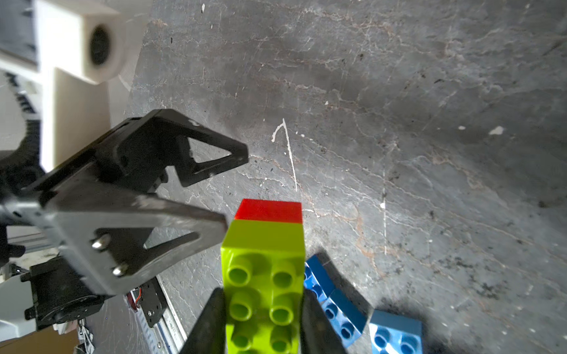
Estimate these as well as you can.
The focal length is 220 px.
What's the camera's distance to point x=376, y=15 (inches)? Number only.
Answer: 6.9
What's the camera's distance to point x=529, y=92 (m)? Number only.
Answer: 0.136
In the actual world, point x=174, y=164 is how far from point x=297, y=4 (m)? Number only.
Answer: 0.182
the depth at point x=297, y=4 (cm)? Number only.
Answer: 20.9
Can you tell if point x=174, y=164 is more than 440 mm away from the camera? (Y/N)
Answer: N.
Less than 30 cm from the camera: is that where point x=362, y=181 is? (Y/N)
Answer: Y.
